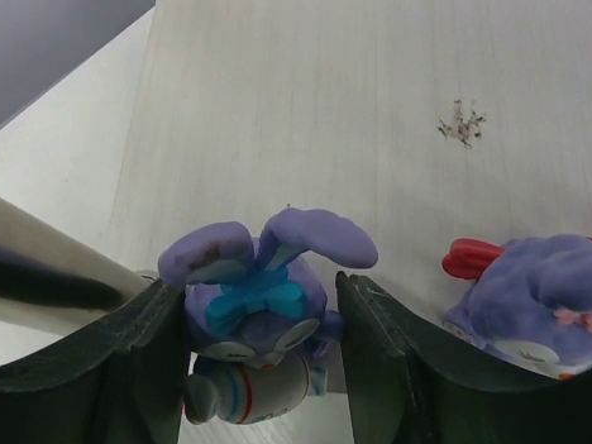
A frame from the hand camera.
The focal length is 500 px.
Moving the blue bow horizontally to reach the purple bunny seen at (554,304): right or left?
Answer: Right
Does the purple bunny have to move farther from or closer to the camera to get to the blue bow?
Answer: Farther
